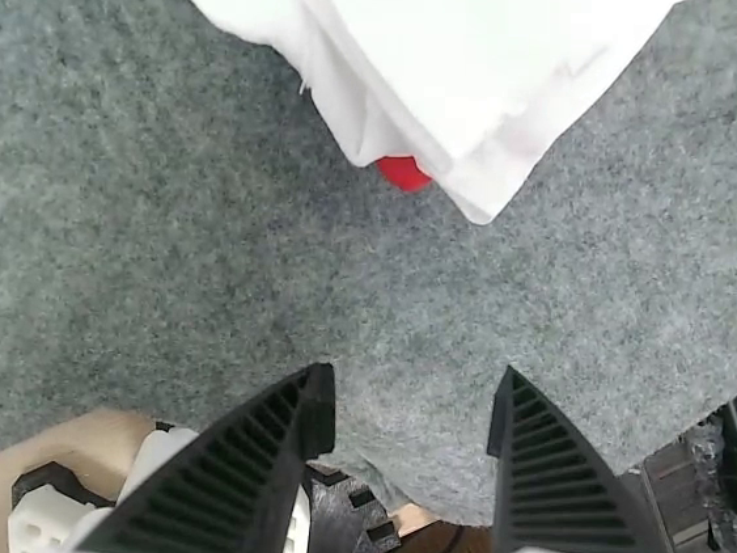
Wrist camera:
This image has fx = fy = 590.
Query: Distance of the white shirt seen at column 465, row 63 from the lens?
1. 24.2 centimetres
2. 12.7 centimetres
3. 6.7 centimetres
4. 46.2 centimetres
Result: 2
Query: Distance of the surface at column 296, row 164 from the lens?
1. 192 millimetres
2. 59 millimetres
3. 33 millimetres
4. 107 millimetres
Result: 1
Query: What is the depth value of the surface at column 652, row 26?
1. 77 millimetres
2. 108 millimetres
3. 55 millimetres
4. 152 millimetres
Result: 4
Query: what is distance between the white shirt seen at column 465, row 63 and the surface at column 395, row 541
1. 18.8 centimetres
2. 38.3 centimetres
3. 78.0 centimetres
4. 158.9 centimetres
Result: 1
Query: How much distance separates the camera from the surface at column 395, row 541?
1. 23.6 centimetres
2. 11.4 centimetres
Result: 1
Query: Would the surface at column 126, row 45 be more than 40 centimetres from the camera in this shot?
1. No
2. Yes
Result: 1
